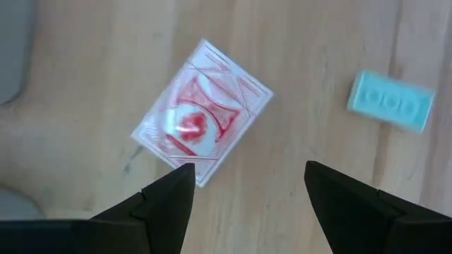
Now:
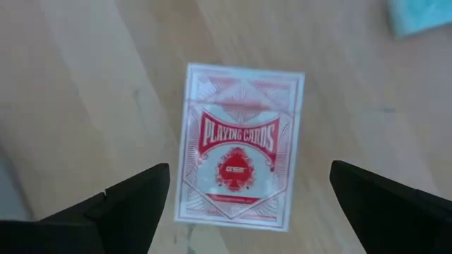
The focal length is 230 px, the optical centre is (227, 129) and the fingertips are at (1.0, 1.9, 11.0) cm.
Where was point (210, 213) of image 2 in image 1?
[159, 145]
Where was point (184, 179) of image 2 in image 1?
[155, 112]
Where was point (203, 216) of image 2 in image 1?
[153, 145]
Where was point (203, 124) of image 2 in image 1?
[189, 84]
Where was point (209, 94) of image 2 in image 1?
[205, 68]
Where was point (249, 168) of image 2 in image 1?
[202, 131]
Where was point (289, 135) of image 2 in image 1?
[240, 126]
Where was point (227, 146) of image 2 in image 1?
[197, 108]
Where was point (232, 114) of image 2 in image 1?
[212, 89]
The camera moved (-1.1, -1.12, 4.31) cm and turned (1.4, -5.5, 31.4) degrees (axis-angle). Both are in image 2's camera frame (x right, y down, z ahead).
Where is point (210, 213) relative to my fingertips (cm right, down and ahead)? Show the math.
Match in image 1: (159, 145)
Lens distortion: small
Corrected for the turn = (159, 145) rotated by (-1.4, 5.5, -31.4) degrees = (200, 177)
Parallax in y = 177 − 213 = -36 px
Pixels from centre = 177 − 129 = 48 px
Depth = (focal length × move down − pixels from centre × move ahead) / parallax = (230 × (-1.12) − 48 × 4.31) / (-36) = (-257.6 − 206.88) / (-36) = -464.48 / (-36) = 12.9 cm
Right of the camera = (x − centre x) × depth / focal length = (210 − 227) × 12.9 / 230 = -1.0 cm
Down from the camera = (y − centre y) × depth / focal length = (213 − 129) × 12.9 / 230 = 4.7 cm
From the fingertips = (right, down, depth) − fingertips = (-1.0, 4.7, 12.9) − (1.0, 1.9, 11.0) = (-2.0, 2.8, 1.9) cm
Is that point where the fingertips would close? no
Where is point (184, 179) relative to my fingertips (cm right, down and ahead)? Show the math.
Match in image 1: (155, 112)
Lens distortion: small
Corrected for the turn = (155, 112) rotated by (-1.4, 5.5, -31.4) degrees = (181, 151)
Parallax in y = 151 − 179 = -28 px
Pixels from centre = 151 − 129 = 22 px
Depth = (focal length × move down − pixels from centre × move ahead) / parallax = (230 × (-1.12) − 22 × 4.31) / (-28) = (-257.6 − 94.82) / (-28) = -352.42 / (-28) = 12.6 cm
Right of the camera = (x − centre x) × depth / focal length = (184 − 227) × 12.6 / 230 = -2.4 cm
Down from the camera = (y − centre y) × depth / focal length = (179 − 129) × 12.6 / 230 = 2.7 cm
From the fingertips = (right, down, depth) − fingertips = (-2.4, 2.7, 12.6) − (1.0, 1.9, 11.0) = (-3.4, 0.8, 1.6) cm
Is that point where the fingertips would close? maybe
